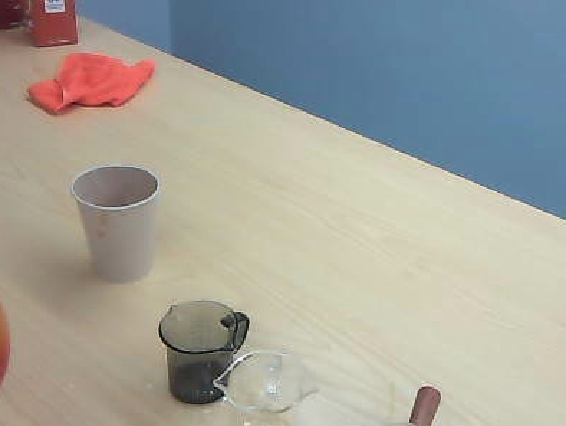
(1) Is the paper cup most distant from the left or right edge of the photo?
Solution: right
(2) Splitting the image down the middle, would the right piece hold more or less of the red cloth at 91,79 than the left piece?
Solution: less
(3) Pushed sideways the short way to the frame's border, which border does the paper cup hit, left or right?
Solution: left
